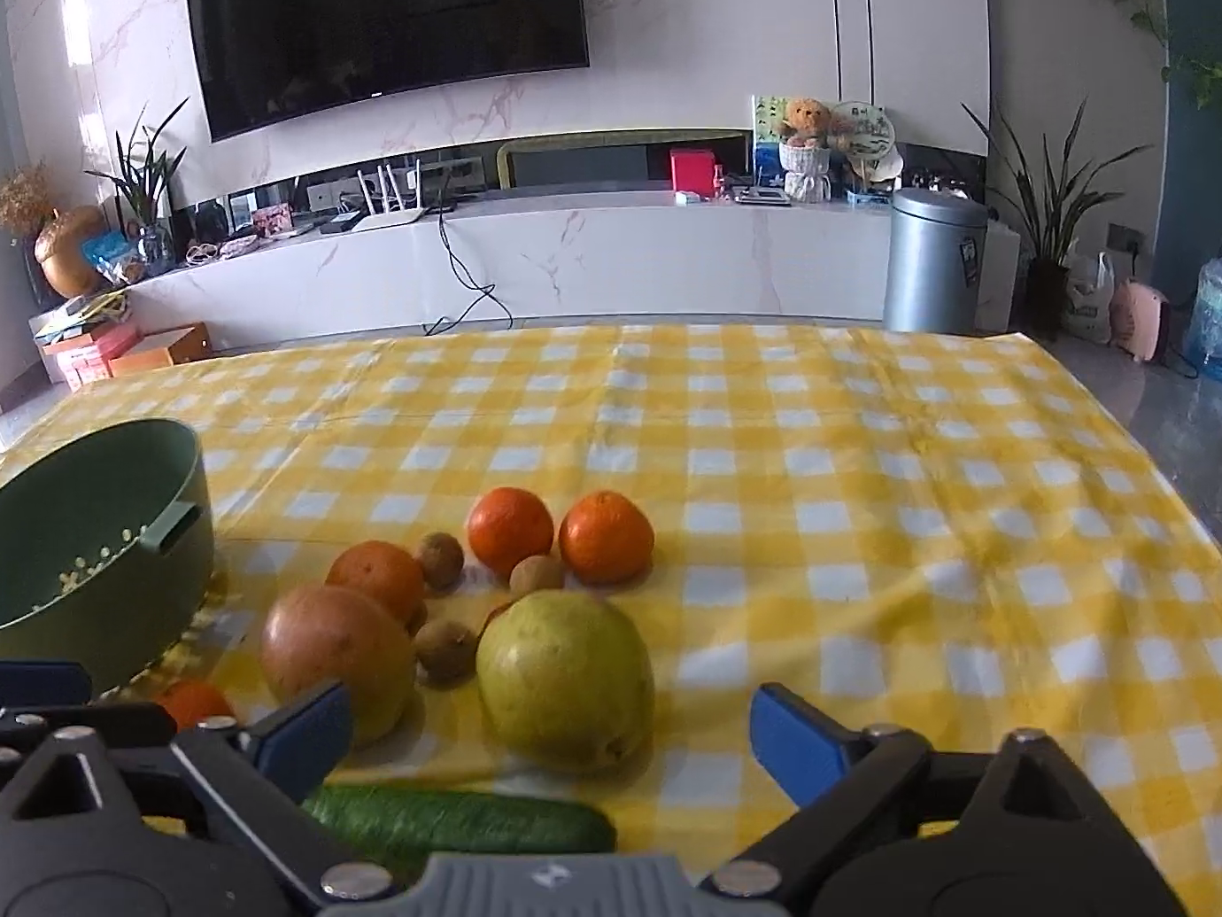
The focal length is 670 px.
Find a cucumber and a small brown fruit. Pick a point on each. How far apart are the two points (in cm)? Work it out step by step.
Cucumber: pixel (393, 827), depth ≈ 19.6 cm
Small brown fruit: pixel (442, 555), depth ≈ 33.2 cm
Offset in the image plane ≈ 8.4 cm
Depth offset = 33.2 - 19.6 = 13.6 cm
Straight-line distance = √(offset in the image plane² + depth offset²) = √(8.4² + 13.6²) = 16.0 cm
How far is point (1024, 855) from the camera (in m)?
0.051
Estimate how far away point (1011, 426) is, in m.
0.408
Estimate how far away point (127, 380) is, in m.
0.694
